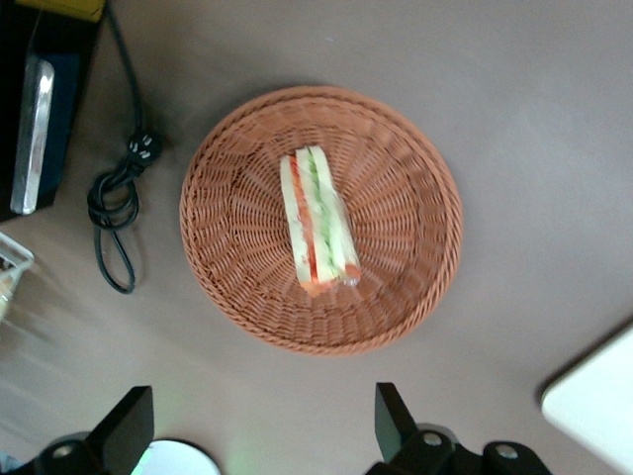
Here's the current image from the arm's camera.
Less than 0.2 metres between the lens and the surface at (44, 117)?
No
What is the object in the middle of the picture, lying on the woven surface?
A wrapped sandwich
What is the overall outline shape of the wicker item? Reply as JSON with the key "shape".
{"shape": "round"}
Could you estimate how far the sandwich at pixel (318, 233) is from the camera? (in m)
Estimated at 0.347 metres.
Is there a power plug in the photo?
Yes, there is a black power plug on the left side.
Figure out whether the round reddish-brown wicker basket at pixel (396, 198) or the point at pixel (598, 402) is nearer the camera.
The round reddish-brown wicker basket, by the look of it.
What's the z-distance of the surface at (551, 120) from the camera? (in m)
That's 0.376 metres.
